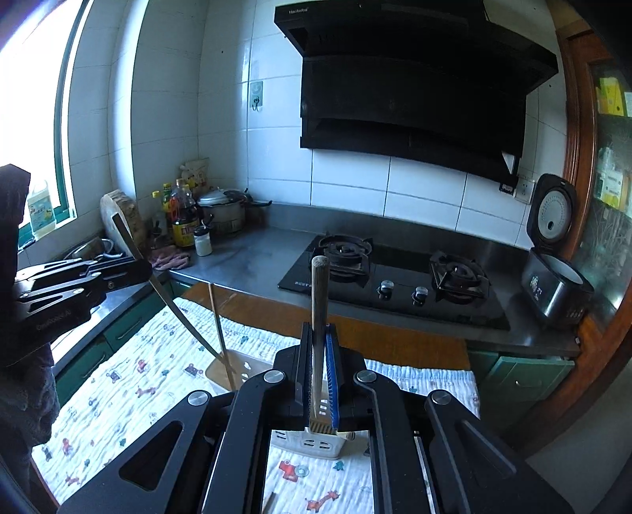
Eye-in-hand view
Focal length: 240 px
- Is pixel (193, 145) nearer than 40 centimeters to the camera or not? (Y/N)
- N
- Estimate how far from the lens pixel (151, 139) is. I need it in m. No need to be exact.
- 0.78 meters
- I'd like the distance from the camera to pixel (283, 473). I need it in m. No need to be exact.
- 0.26 meters
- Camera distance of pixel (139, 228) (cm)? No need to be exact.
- 72 centimeters
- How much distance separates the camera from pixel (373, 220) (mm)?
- 991 millimeters
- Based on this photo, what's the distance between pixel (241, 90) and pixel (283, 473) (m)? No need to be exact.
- 1.33 meters
